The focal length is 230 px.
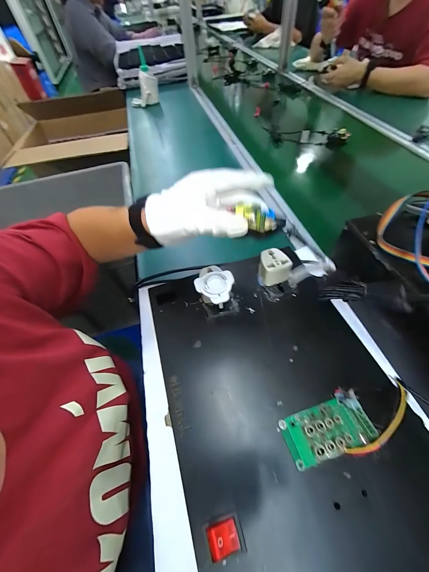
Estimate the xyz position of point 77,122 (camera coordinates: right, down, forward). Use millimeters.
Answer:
(-826, -985, 1410)

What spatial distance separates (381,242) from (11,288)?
40.5cm

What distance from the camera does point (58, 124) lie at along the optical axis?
1423mm

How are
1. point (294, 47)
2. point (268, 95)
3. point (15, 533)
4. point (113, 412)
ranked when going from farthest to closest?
point (294, 47), point (268, 95), point (113, 412), point (15, 533)

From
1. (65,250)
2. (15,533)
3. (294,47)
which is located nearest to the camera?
(15,533)

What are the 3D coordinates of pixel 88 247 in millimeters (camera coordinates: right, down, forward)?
(-181, -55, 335)

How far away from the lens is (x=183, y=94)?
111.9cm

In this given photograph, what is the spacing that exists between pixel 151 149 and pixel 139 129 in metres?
0.083

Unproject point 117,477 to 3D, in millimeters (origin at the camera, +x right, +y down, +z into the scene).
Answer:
(-101, 200, 246)

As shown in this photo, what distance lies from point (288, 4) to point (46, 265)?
5.091 ft

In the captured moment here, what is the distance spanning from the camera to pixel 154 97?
104.2 cm

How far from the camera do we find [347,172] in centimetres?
111.7

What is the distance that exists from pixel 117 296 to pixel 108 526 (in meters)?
0.411

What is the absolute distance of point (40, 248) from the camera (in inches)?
10.75

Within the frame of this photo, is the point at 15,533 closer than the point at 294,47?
Yes

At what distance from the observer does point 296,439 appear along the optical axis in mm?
219

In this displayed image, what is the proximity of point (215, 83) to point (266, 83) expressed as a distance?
0.329 m

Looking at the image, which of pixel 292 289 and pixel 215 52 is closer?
pixel 292 289

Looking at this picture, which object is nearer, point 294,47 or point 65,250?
point 65,250

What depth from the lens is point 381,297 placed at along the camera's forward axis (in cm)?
24.9

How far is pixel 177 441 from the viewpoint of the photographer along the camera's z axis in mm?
231

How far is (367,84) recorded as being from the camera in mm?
901

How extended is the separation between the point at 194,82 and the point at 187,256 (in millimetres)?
1168
